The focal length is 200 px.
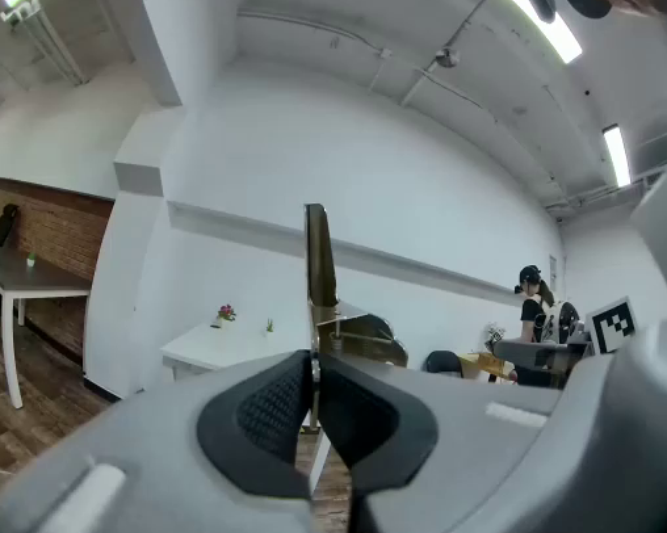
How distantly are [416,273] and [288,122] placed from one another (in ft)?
5.388

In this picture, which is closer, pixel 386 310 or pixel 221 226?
pixel 221 226

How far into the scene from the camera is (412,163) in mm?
1605

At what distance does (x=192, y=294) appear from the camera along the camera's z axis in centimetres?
115.3

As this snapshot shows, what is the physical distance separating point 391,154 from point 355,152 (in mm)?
357

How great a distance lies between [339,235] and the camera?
132.6 centimetres

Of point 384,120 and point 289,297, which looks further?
point 384,120

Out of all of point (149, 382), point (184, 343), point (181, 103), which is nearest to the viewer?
point (184, 343)

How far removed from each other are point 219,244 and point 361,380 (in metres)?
1.425

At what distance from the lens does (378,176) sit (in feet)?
4.841

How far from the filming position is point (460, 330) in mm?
1810

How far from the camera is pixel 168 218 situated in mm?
1074

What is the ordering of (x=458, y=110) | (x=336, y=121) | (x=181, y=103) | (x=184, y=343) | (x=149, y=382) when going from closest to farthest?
(x=184, y=343) < (x=181, y=103) < (x=149, y=382) < (x=336, y=121) < (x=458, y=110)

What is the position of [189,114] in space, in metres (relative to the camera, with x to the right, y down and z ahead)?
(-0.996, -1.082, 0.961)

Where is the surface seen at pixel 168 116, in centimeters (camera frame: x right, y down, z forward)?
(-110.0, -103.1, 86.2)

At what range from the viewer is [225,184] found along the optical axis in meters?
1.124

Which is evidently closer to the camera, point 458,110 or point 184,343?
point 184,343

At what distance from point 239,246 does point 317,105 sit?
1.348 metres

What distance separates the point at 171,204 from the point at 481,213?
278.1cm

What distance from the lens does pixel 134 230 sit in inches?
35.25

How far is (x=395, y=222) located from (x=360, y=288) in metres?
0.570

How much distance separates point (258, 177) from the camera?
1.194 meters

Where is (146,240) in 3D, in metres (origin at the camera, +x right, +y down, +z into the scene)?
(-1.165, -0.150, 0.920)
